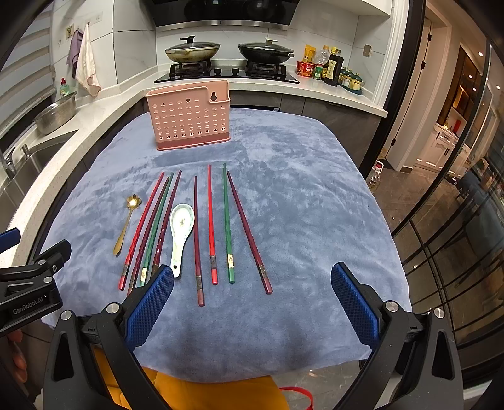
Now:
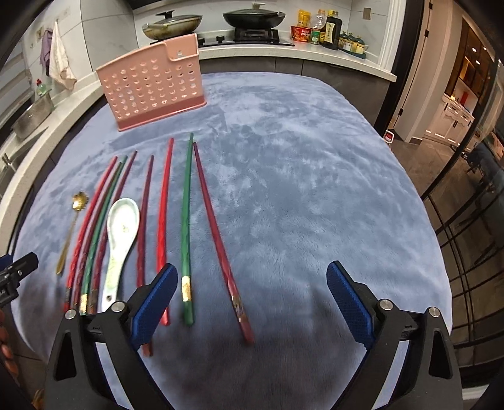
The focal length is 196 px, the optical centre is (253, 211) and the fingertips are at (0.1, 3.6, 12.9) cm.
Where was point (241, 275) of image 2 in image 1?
[263, 254]
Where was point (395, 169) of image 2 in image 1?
[365, 197]
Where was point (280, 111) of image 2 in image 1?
[287, 152]
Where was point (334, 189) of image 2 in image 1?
[319, 209]
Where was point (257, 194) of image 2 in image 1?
[272, 209]
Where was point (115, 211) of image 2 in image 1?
[175, 212]
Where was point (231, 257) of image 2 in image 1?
[257, 244]
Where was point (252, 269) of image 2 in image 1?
[269, 251]
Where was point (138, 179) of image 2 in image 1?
[186, 192]
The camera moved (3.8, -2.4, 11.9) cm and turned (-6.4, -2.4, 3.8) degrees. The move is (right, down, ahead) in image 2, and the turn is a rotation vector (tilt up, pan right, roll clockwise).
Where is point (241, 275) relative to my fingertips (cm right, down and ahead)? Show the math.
In image 1: (263, 254)
Lens distortion: small
With the camera's turn undone = (263, 254) rotated by (6.4, 2.4, -3.8) degrees = (273, 231)
Parallax in y = 231 - 275 = -44 px
Pixels from centre = 231 - 211 = 20 px
Depth = (focal length * move down - pixels from centre * move ahead) / parallax = (196 * (-2.4) - 20 * 11.9) / (-44) = (-470.4 - 238) / (-44) = -708.4 / (-44) = 16.1 cm
Right of the camera = (x - centre x) * depth / focal length = (241 - 253) * 16.1 / 196 = -1.0 cm
Down from the camera = (y - centre y) * depth / focal length = (275 - 211) * 16.1 / 196 = 5.3 cm
From the fingertips = (right, down, depth) - fingertips = (-1.0, 5.3, 16.1) - (0.1, 3.6, 12.9) = (-1.1, 1.7, 3.2) cm
Between the fingers? no
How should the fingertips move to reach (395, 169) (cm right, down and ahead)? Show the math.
In image 1: (365, 197)
Lens distortion: too large to triangulate
Estimated depth ≈ 22.6 cm
Right of the camera ≈ 20.8 cm
Down from the camera ≈ -6.3 cm
From the fingertips = (right, down, depth) - fingertips = (20.8, -6.3, 22.6) - (0.1, 3.6, 12.9) = (20.7, -9.9, 9.7) cm
Between the fingers? no
